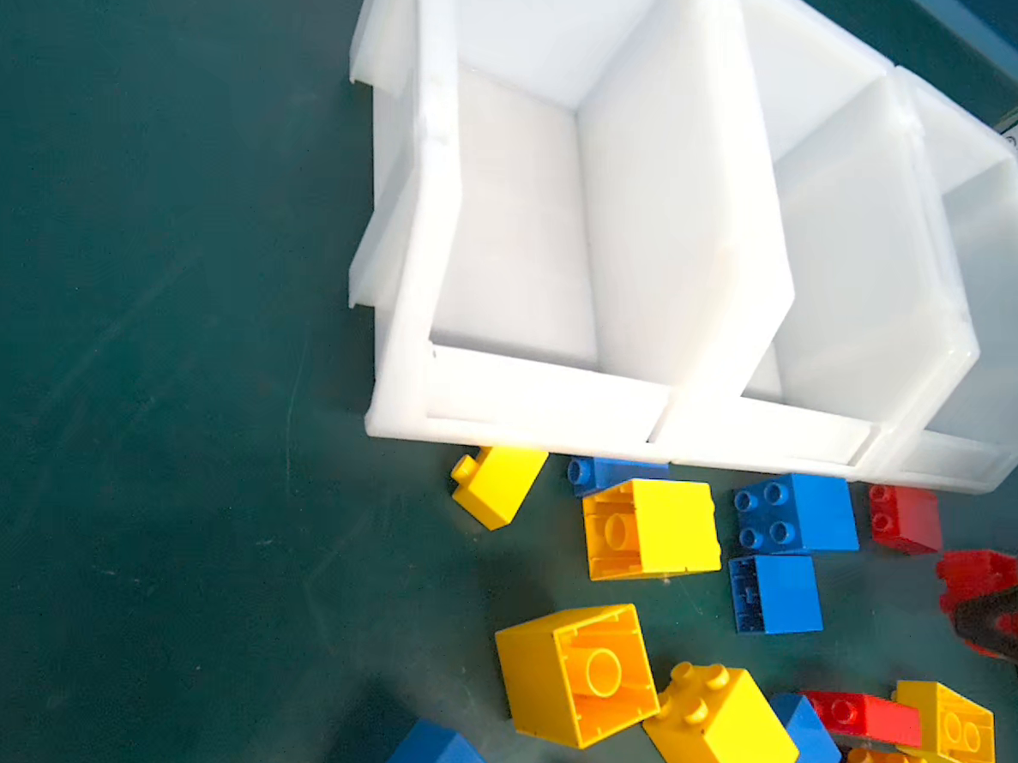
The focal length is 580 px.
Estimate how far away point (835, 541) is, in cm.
25.0
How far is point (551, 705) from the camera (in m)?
0.17
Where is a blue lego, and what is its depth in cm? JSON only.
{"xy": [793, 512], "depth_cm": 24.5}
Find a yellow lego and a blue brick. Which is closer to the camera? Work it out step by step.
Yellow lego: at (719, 736), depth ≈ 19.8 cm
Blue brick: at (776, 591), depth ≈ 24.8 cm
Comparison: 19.8 < 24.8
Closer: yellow lego
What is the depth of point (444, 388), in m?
0.17
